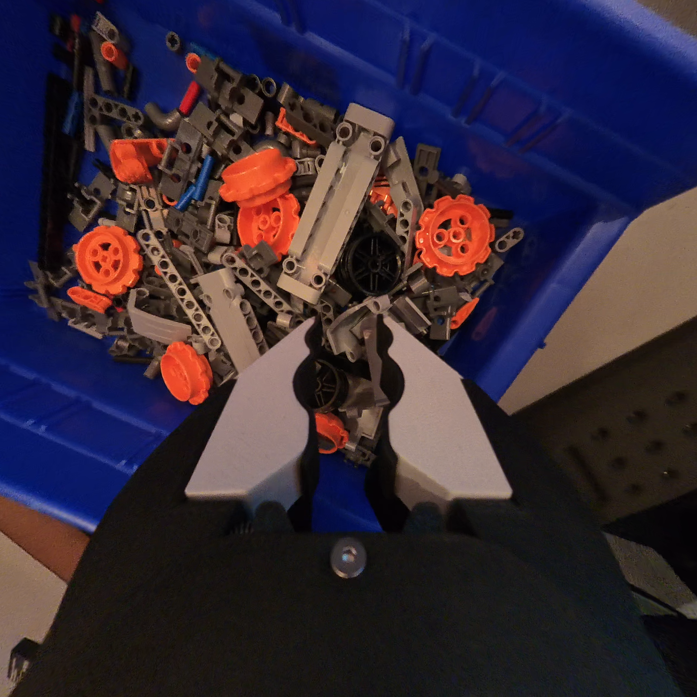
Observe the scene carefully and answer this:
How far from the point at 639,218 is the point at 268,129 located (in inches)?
8.06

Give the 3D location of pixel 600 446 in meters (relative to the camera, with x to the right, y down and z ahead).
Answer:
(0.154, 0.060, 0.180)

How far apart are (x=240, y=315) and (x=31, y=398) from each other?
115 millimetres

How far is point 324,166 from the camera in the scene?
0.451 ft

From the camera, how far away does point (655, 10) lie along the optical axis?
0.14 meters

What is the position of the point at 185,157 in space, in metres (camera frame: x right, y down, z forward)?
(-0.085, -0.099, 0.156)

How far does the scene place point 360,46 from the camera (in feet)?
0.34

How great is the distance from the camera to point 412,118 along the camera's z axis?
4.89 inches

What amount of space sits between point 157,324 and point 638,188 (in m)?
0.23

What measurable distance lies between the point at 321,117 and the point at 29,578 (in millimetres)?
400

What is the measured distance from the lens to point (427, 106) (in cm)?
11.4

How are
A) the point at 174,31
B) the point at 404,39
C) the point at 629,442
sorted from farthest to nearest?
1. the point at 629,442
2. the point at 174,31
3. the point at 404,39

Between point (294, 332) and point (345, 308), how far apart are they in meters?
0.06

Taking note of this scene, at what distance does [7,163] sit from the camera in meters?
0.16

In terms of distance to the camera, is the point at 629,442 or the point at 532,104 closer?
the point at 532,104

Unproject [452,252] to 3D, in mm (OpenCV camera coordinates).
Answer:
(55, -51, 158)

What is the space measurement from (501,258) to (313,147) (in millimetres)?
120

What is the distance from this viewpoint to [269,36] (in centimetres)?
11.8

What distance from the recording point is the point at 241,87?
144 millimetres

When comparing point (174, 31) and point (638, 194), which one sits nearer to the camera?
point (638, 194)

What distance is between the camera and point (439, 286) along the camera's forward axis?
0.17 metres

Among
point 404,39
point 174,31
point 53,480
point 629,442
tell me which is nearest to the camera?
point 404,39
